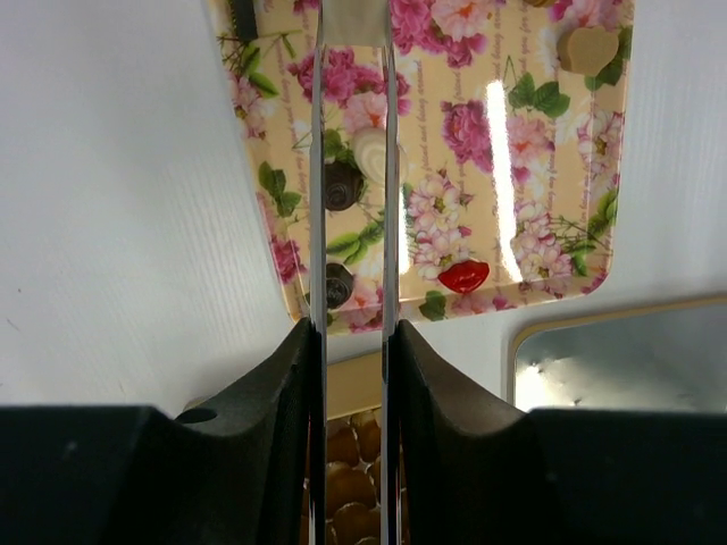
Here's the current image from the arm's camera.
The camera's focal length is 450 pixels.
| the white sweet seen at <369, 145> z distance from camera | 0.248 m |
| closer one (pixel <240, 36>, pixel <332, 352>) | Pixel <240, 36> |
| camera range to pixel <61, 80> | 0.240 m |
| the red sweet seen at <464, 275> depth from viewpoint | 0.290 m |
